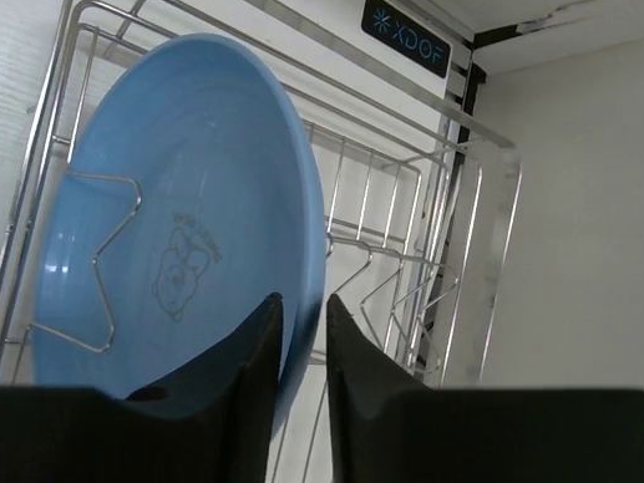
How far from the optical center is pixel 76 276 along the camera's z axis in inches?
9.45

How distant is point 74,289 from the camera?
23.8 cm

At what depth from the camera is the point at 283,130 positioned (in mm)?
157

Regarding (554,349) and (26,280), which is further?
(554,349)

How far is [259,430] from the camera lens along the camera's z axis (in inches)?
3.62

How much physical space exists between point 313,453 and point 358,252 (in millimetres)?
174

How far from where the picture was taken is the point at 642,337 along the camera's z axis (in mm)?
383

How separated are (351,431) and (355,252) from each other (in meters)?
0.370

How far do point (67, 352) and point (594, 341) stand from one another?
0.399m

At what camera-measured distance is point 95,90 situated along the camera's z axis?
28.1cm

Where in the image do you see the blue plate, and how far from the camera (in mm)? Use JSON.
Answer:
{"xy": [175, 219], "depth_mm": 208}

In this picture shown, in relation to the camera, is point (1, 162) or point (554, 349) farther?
point (554, 349)

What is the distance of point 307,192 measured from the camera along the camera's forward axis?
141 mm

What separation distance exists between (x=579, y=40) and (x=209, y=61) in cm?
38.9

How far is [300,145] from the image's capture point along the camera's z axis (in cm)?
14.6

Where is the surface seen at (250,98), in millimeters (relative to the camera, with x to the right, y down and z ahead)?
(-26, -52, 177)

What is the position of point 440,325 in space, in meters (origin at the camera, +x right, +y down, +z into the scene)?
(0.132, 0.094, 0.541)

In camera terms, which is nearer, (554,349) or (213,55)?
(213,55)
